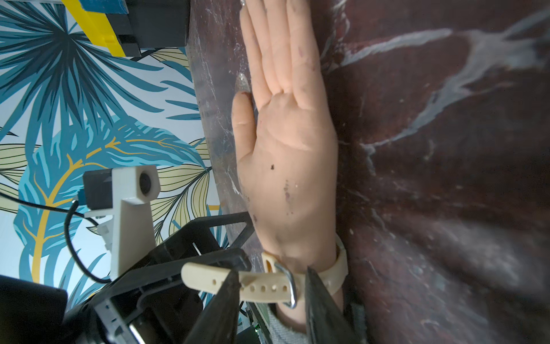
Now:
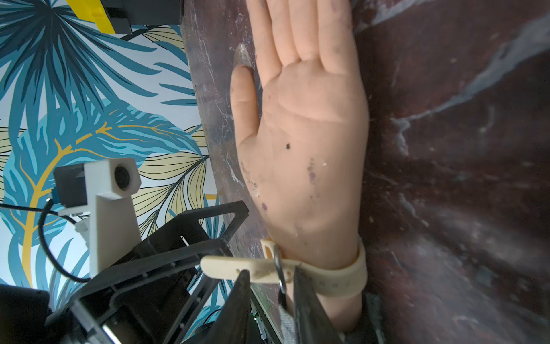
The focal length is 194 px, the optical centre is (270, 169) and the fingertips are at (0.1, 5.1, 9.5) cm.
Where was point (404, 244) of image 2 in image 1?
[378, 254]
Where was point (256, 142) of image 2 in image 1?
[251, 161]
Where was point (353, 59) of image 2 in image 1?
[320, 96]
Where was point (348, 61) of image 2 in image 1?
[314, 99]
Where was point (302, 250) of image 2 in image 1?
[288, 260]
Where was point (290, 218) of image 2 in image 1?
[273, 231]
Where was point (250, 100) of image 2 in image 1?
[248, 122]
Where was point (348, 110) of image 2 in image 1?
[314, 140]
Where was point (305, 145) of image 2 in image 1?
[283, 168]
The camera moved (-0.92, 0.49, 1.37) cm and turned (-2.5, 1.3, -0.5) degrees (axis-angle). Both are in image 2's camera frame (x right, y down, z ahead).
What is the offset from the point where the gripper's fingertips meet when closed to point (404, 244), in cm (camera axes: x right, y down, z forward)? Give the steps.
In image 1: (378, 254)
Lens distortion: small
With the camera's turn undone = (378, 254) rotated by (2.5, -1.3, 0.5) degrees = (370, 244)
Shift in x = 370 - 404 = -34 px
Pixels from centre = 370 - 270 = 100 px
Depth = (focal length * move right - pixels from centre * move ahead) / shift = (194 * (-0.92) - 100 * 1.37) / (-34) = (-178.48 - 137) / (-34) = -315.48 / (-34) = 9.3 cm
Right of the camera ~ 6.4 cm
Down from the camera ~ 3.4 cm
From the fingertips = (right, down, depth) - fingertips = (6.4, 3.4, 9.3) - (0.1, 5.1, 9.5) = (6.3, -1.7, -0.2) cm
If I closed now, would that point be between the fingertips? no
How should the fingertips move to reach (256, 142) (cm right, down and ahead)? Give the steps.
In image 1: (251, 161)
Lens distortion: small, but non-square pixels can throw off triangulation
Estimated depth ~ 12.0 cm
Right of the camera ~ -0.8 cm
Down from the camera ~ -1.5 cm
From the fingertips = (right, down, depth) - fingertips = (-0.8, -1.5, 12.0) - (0.1, 5.1, 9.5) = (-0.9, -6.6, 2.5) cm
If I closed now, would that point be between the fingertips? no
